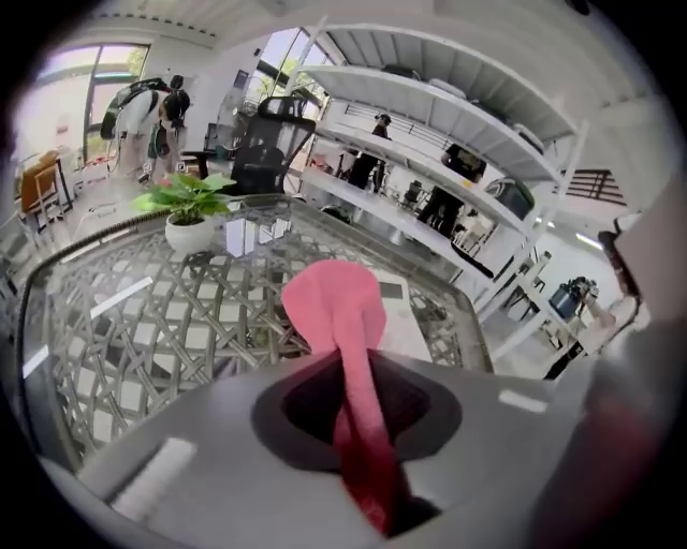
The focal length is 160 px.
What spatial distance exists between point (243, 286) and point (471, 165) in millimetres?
2246

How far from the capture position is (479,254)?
1279 millimetres

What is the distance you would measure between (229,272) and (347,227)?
0.311 m

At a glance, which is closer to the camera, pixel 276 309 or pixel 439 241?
pixel 276 309

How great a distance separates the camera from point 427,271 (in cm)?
38.8

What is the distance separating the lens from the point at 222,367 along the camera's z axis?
0.338 ft

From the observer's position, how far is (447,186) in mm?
1032

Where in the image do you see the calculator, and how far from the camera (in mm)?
(406, 328), 169 mm

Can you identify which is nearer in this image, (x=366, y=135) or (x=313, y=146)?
(x=366, y=135)

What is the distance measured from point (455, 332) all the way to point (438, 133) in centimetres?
162.0

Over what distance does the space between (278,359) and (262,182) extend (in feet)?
3.488

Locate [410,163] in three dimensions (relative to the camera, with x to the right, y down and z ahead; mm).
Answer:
(457, -783, 987)

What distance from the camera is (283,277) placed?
0.214 metres

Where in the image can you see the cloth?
[335,305]

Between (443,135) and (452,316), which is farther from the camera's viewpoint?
(443,135)

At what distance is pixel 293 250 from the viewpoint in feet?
0.897

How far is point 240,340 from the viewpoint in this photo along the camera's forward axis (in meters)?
0.128

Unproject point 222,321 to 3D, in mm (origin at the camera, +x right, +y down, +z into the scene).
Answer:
(-122, 48, 133)

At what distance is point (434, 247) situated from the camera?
942 millimetres
